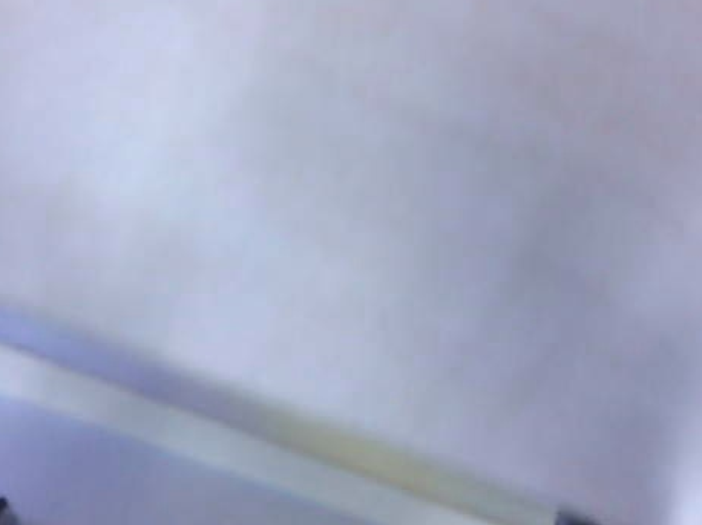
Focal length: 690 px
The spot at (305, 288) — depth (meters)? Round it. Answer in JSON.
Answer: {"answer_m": 0.07}
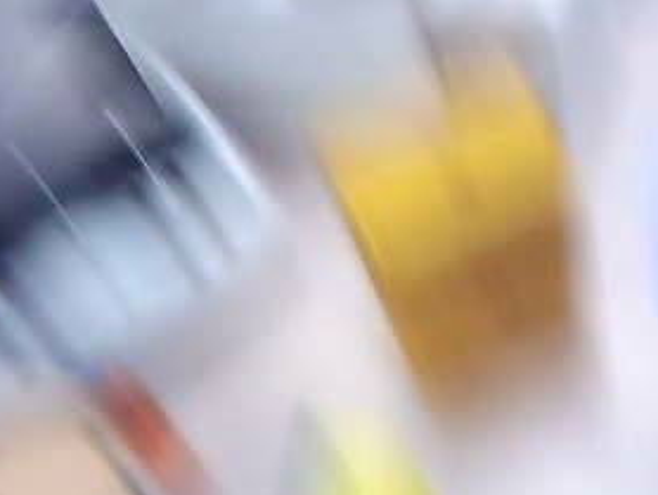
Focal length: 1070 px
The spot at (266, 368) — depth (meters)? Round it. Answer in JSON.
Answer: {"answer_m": 0.54}
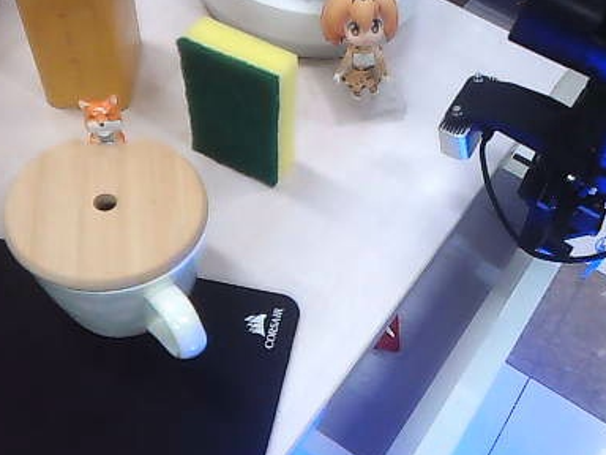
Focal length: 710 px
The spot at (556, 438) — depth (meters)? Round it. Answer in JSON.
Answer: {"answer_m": 1.17}
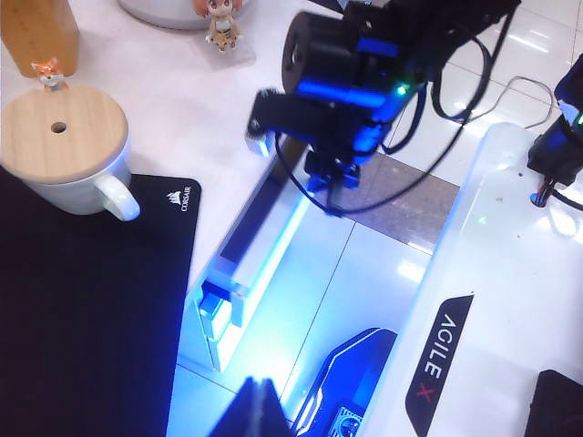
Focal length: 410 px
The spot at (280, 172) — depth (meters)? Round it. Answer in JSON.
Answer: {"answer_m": 0.50}
